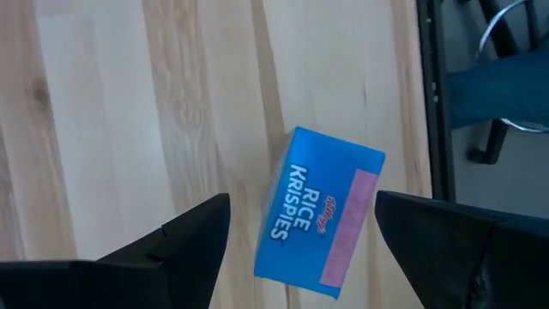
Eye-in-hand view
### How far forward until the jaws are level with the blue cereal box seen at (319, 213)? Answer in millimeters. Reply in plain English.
The blue cereal box seen at (319, 213) lies ahead of the gripper tips, along the gripper axis, by 17 mm.

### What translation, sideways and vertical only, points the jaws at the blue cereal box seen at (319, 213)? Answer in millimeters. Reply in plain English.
Relative to where the gripper currently aims, the blue cereal box seen at (319, 213) lies 10 mm right and 14 mm down.

